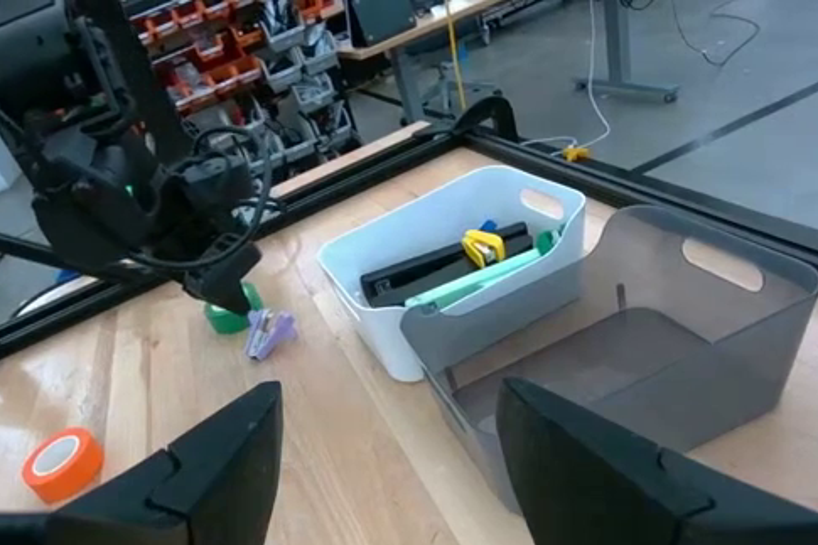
<question>If this photo were cut into a left photo and a right photo, which one, right or left, would the orange roll mostly be missing from?</question>
<answer>right</answer>
<question>If the orange roll were nudged away from the picture's centre line, which way would it travel, left or right?</question>
<answer>left</answer>
